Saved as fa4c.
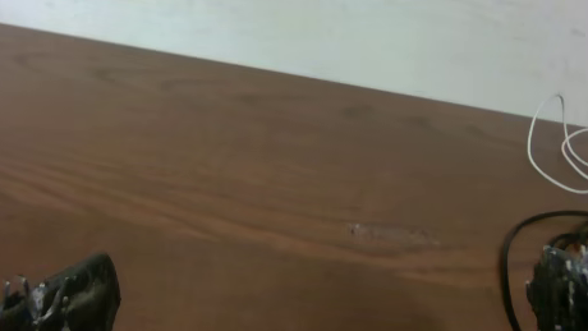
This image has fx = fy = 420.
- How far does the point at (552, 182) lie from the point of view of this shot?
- About 448 mm.
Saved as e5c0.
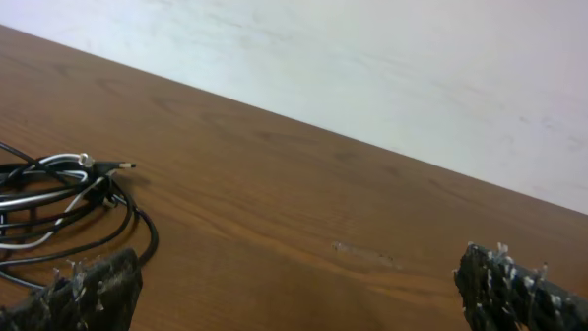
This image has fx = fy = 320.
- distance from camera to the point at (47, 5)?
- About 629 mm.
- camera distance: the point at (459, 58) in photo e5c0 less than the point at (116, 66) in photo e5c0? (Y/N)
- Y.
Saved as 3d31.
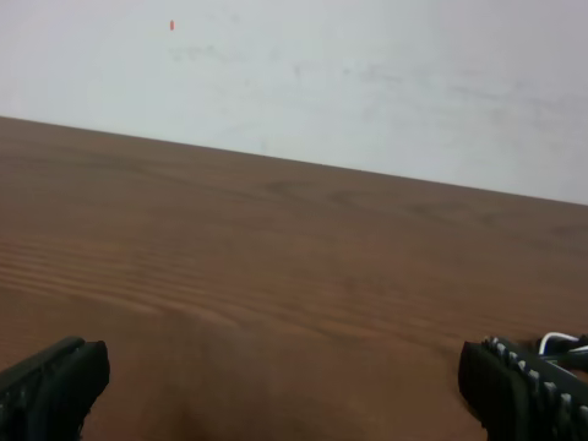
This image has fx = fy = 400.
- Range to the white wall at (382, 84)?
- About 559 mm.
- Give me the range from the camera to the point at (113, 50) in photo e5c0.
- About 642 mm.
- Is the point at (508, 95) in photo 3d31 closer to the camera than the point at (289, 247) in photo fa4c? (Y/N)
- N.
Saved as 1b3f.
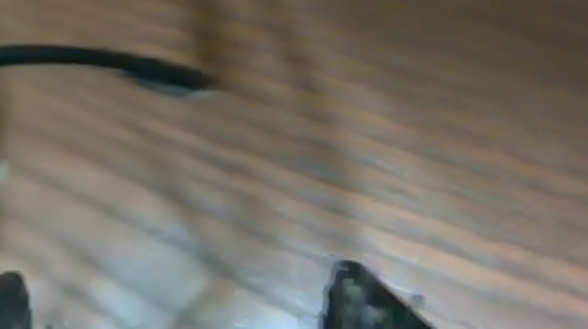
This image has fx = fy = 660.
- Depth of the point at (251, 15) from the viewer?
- About 177 mm.
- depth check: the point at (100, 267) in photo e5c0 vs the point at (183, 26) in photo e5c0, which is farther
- The point at (183, 26) in photo e5c0.
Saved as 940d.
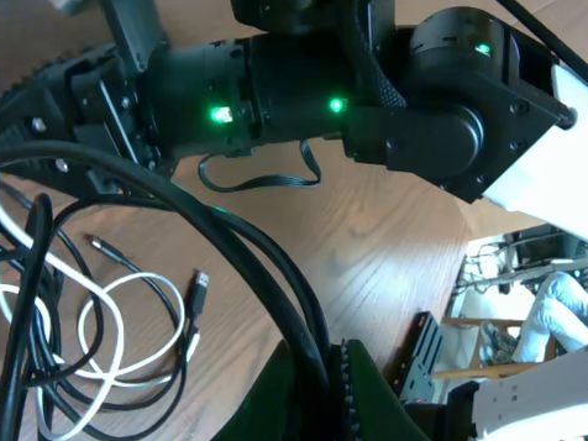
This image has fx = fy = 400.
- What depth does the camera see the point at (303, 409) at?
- About 77 mm.
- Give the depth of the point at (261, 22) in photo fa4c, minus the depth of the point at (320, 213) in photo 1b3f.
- 408 mm.
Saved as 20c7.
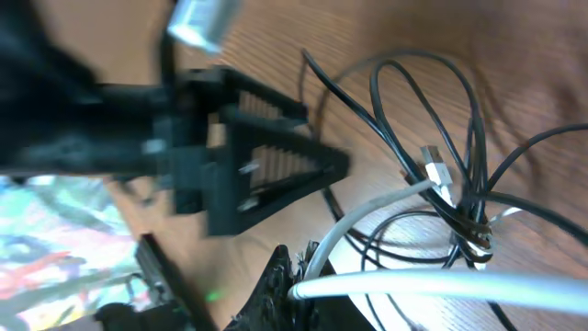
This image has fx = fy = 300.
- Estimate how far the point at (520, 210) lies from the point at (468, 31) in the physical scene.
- About 173 mm.
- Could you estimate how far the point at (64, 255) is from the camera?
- About 966 mm.
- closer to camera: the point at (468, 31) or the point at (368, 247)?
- The point at (468, 31).
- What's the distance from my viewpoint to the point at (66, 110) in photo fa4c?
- About 467 mm.
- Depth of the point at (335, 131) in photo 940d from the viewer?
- About 204 mm.
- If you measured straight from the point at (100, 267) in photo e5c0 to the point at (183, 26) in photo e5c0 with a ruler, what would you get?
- About 607 mm.
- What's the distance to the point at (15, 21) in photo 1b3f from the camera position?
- About 194 mm.
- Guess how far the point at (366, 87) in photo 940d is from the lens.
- About 170 mm.
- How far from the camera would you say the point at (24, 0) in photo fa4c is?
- About 626 mm.
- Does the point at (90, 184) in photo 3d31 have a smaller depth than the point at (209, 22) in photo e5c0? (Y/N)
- Y.
